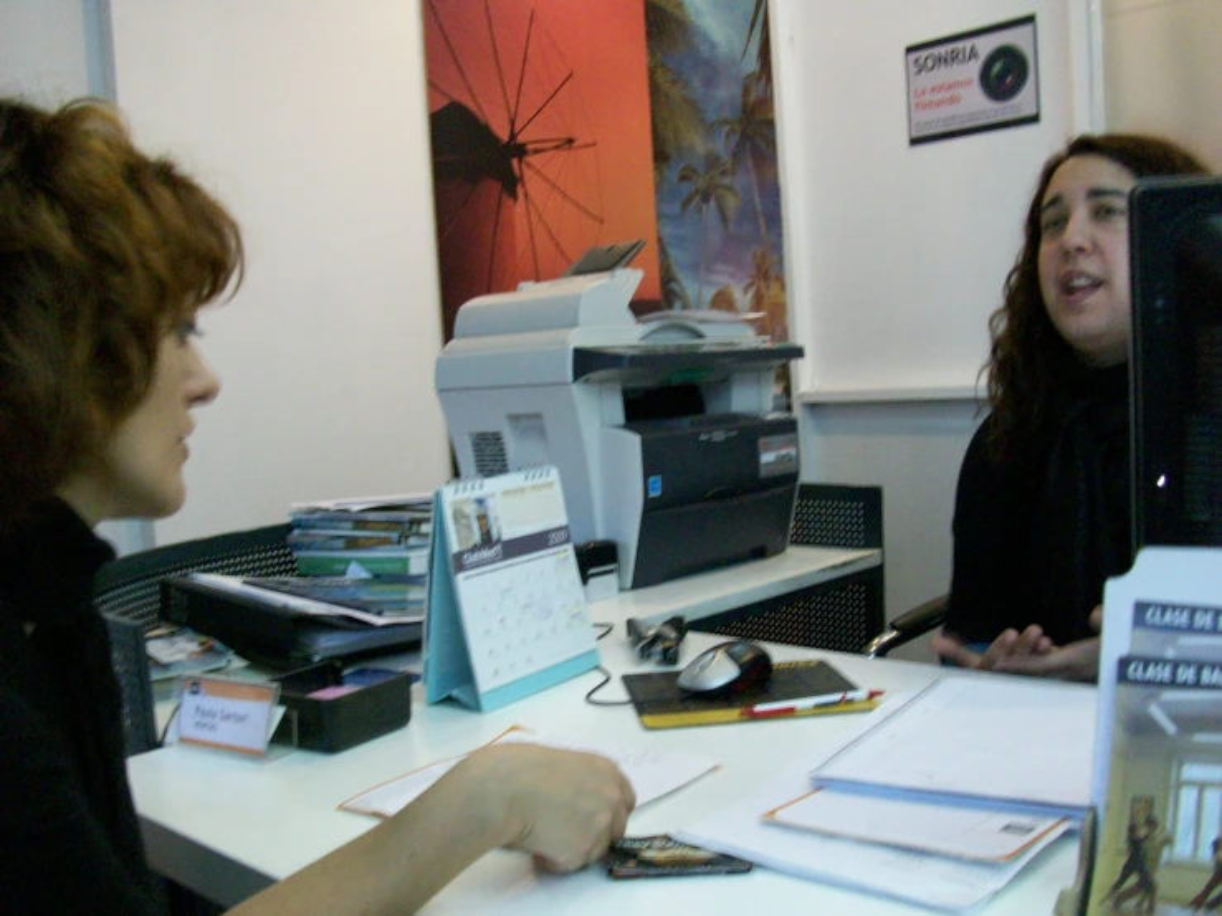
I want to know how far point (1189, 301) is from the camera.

The camera is 1199 mm from point (1189, 301).

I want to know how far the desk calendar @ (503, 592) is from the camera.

The camera is 1637 mm from the desk calendar @ (503, 592).

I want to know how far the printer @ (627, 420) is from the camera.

The camera is 2223 mm from the printer @ (627, 420).

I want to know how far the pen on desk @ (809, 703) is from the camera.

The camera is 1539 mm from the pen on desk @ (809, 703).

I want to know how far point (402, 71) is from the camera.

The camera is 2657 mm from point (402, 71).

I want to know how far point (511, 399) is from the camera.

The camera is 2180 mm from point (511, 399).

